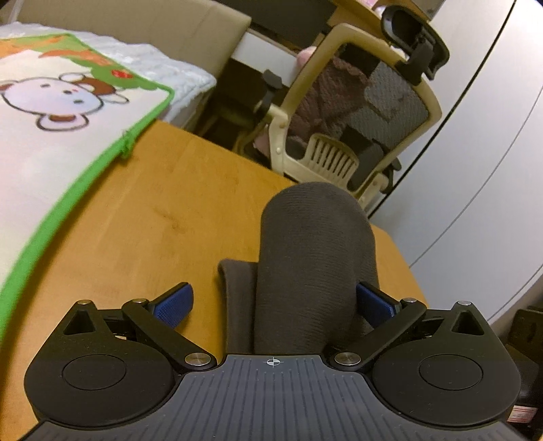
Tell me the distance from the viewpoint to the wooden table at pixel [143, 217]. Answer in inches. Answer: I'd say 7.8in.
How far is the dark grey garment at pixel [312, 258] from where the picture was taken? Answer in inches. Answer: The camera is 5.4in from the dark grey garment at pixel [312, 258].
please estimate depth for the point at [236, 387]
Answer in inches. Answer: Estimated at 2.0in.
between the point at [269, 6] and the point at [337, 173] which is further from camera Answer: The point at [269, 6] is the farther one.
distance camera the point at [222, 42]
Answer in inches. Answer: 37.8in or so.
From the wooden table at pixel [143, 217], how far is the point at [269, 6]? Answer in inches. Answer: Close to 63.5in.
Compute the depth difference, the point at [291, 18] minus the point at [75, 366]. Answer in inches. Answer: It's 45.3in farther away.
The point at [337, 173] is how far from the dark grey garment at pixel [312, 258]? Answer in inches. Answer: Around 29.9in.
